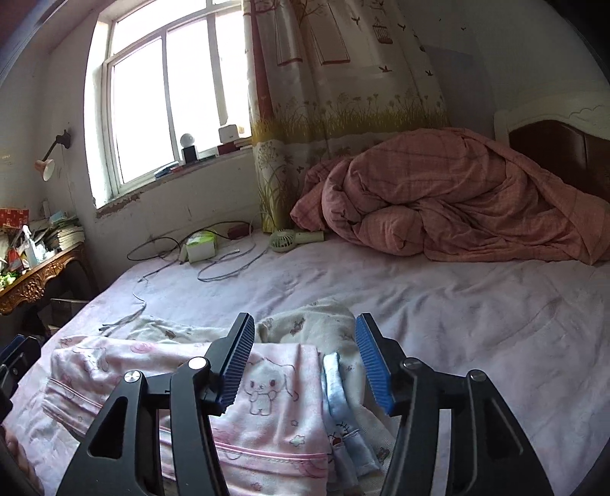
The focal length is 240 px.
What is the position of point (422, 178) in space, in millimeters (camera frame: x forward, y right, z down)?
(521, 301, -202)

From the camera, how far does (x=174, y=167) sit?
856 mm

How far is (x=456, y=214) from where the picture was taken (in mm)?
480

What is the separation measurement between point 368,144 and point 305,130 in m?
0.260

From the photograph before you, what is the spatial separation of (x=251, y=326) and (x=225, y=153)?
3.108ft

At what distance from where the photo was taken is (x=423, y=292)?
35.9 cm

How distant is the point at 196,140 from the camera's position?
92.3 cm

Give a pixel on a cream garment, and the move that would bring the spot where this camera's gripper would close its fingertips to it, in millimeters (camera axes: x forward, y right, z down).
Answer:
(316, 324), offset (134, 12, 42)

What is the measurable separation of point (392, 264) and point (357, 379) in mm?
342

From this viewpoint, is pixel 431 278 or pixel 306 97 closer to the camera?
pixel 431 278

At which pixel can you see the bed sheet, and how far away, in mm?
(476, 324), 255 mm

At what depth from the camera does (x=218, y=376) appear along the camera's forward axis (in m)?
0.070

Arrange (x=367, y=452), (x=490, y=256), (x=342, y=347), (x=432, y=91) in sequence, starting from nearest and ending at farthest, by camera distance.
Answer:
(x=367, y=452) → (x=342, y=347) → (x=490, y=256) → (x=432, y=91)

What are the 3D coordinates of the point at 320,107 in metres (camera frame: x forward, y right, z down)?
(0.777, 0.060, -0.582)

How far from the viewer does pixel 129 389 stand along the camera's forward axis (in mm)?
53

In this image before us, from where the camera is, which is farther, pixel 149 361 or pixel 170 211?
pixel 170 211

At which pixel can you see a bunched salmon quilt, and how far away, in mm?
[449,198], 491 mm

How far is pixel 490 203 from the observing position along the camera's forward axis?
445 mm

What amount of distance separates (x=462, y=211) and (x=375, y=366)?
1.877ft

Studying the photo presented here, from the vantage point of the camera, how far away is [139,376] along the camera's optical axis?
61mm
